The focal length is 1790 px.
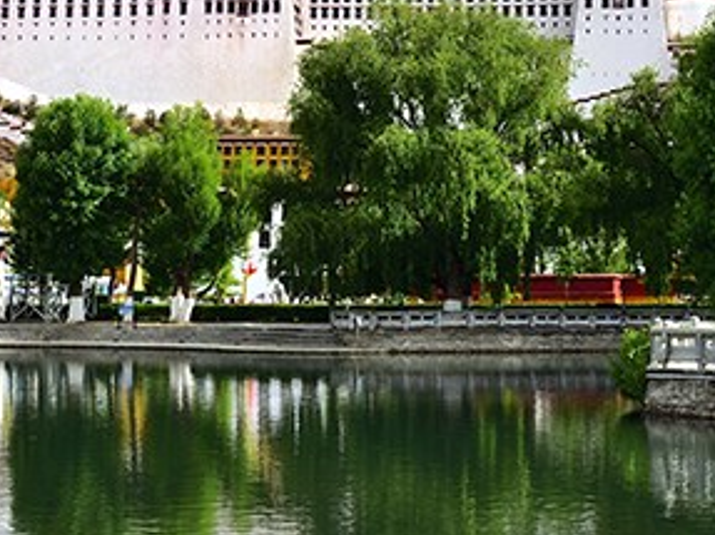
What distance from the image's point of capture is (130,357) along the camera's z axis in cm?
6420

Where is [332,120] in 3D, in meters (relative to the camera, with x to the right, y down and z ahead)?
(-0.89, -5.32, 64.99)

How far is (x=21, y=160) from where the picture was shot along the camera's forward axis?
7472cm

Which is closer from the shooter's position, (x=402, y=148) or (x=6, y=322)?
(x=402, y=148)

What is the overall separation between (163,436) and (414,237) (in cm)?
3251

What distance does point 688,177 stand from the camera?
36.4 m

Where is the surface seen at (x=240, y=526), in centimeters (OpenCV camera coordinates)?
(-129, 285, 1967)

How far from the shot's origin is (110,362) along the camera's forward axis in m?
60.8

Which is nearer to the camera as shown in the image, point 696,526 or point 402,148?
point 696,526

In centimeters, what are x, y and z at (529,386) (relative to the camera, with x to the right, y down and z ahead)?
(442, 307, 4578)

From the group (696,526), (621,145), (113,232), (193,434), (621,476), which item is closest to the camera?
(696,526)

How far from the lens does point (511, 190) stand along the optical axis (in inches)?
2418

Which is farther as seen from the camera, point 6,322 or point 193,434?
point 6,322

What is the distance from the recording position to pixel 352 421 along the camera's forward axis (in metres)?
34.4

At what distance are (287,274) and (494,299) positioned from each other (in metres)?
8.10

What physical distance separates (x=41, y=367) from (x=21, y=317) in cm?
2369

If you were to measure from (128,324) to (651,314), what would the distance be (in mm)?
21608

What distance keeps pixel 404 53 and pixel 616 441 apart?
37605mm

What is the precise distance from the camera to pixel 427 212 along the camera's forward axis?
6172cm

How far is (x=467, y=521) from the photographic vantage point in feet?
65.6

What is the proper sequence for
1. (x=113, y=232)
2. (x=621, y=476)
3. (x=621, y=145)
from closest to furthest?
(x=621, y=476) < (x=621, y=145) < (x=113, y=232)

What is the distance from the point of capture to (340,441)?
30032mm

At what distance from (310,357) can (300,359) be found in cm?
122
